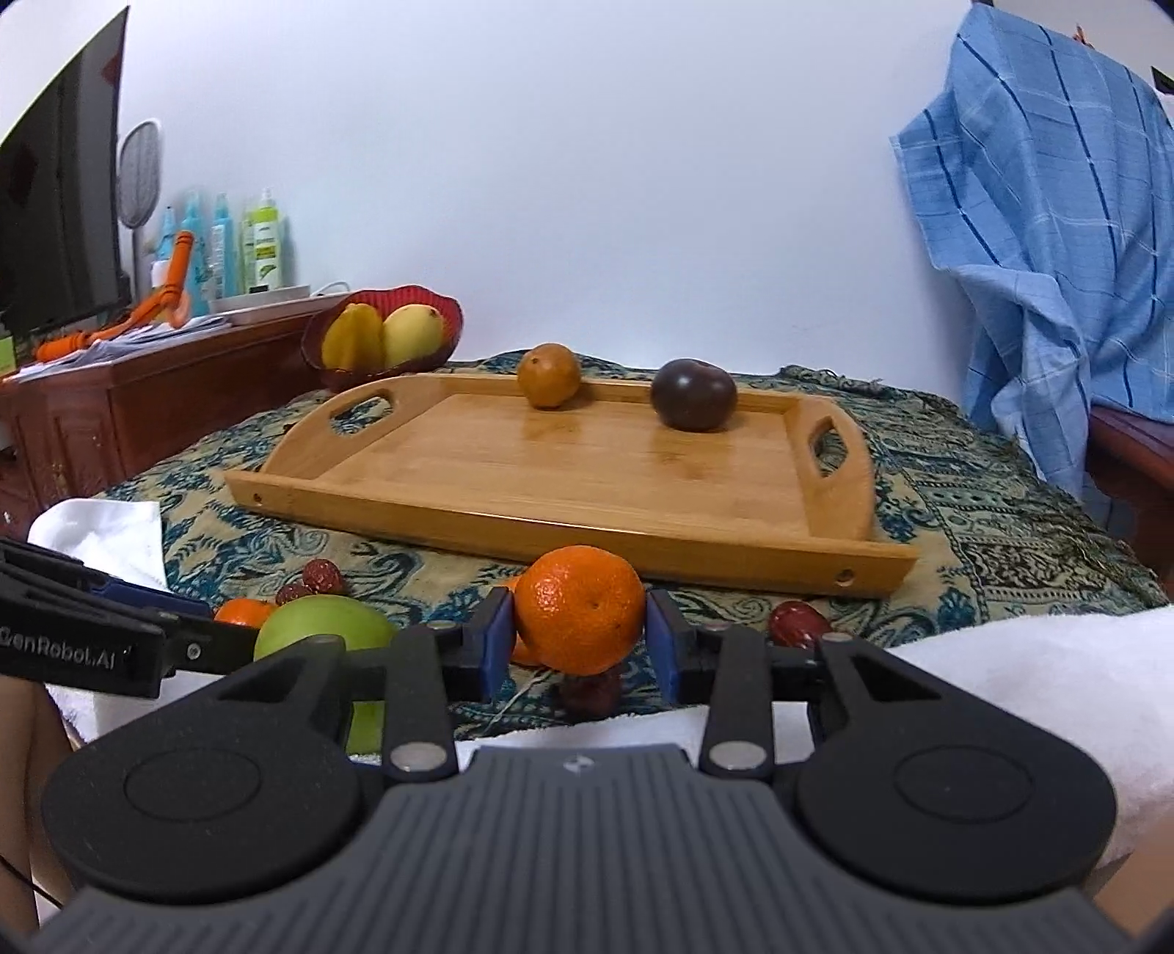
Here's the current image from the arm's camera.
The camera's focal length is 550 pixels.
If the only one of the dark purple fruit at x=695, y=395 and the glossy dark brown fruit at x=792, y=624 left unmoved is the one nearest the lens, is the dark purple fruit at x=695, y=395 left unmoved? No
Looking from the bottom of the picture upward, is the glossy dark brown fruit at x=792, y=624 seen later than the dark purple fruit at x=695, y=395? No
If someone wrongly assumed the glossy dark brown fruit at x=792, y=624 and the dark purple fruit at x=695, y=395 were equally far from the camera, would they underestimate or overestimate how big the dark purple fruit at x=695, y=395 is compared with the glossy dark brown fruit at x=792, y=624? Underestimate
Scanning this photo from top to bottom, which of the glossy dark brown fruit at x=792, y=624 or the dark purple fruit at x=695, y=395 do you reach last? The glossy dark brown fruit
